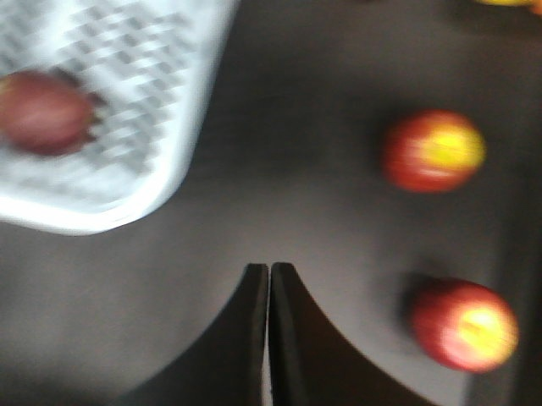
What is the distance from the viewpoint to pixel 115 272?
393 millimetres

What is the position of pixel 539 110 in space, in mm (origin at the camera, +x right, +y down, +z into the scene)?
(302, -89, 474)

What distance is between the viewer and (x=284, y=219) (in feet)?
1.378

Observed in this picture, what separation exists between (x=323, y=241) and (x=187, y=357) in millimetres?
356

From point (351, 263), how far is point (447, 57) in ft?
0.840

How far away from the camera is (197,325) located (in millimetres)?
395

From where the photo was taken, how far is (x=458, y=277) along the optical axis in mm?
432

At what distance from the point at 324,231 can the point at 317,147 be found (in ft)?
0.287

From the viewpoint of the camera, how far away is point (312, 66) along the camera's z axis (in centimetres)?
45.0

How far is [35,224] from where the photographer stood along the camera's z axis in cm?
38.6

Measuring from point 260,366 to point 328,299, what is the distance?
1.165 ft

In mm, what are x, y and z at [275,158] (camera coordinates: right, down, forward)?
(6, -32, 429)

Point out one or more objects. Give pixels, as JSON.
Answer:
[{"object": "basket", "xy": [196, 128]}]

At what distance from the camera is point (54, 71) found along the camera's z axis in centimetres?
40.5

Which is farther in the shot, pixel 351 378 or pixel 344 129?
pixel 344 129

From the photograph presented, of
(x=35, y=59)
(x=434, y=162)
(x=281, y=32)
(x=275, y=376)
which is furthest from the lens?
(x=281, y=32)

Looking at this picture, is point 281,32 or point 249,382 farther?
point 281,32

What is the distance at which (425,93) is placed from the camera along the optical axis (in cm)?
46.2
